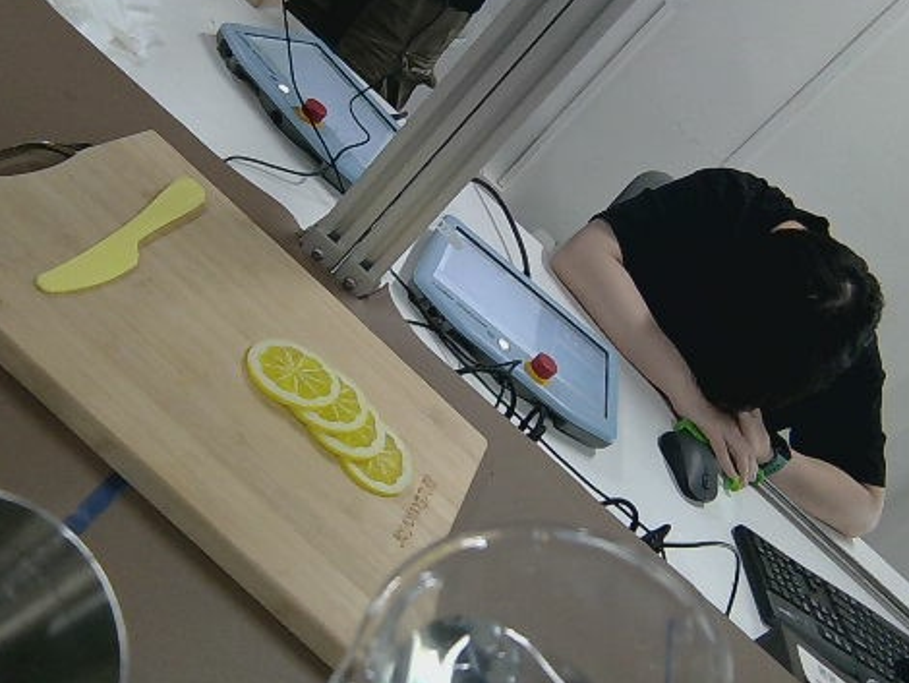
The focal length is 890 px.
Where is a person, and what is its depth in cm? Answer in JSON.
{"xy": [737, 326], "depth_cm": 124.6}
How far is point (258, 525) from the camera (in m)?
0.45
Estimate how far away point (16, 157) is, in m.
0.54
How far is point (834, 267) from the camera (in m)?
1.19
